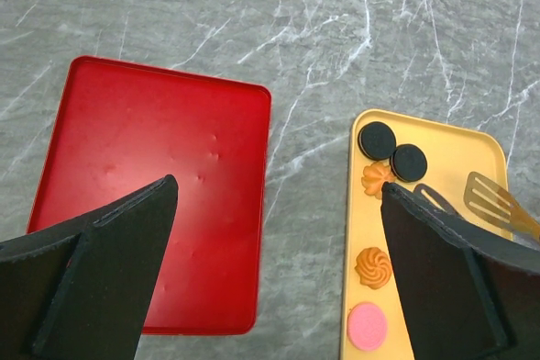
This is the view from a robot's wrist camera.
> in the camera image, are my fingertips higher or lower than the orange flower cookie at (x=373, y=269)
higher
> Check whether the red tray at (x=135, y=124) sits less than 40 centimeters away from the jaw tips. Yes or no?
yes
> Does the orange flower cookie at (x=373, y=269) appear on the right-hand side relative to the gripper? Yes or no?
yes
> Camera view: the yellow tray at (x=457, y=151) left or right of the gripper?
right
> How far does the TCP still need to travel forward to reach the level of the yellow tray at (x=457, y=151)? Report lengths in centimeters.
20.7
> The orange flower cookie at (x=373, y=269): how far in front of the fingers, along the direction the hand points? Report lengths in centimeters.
5.8
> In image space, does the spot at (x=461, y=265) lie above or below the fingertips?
below
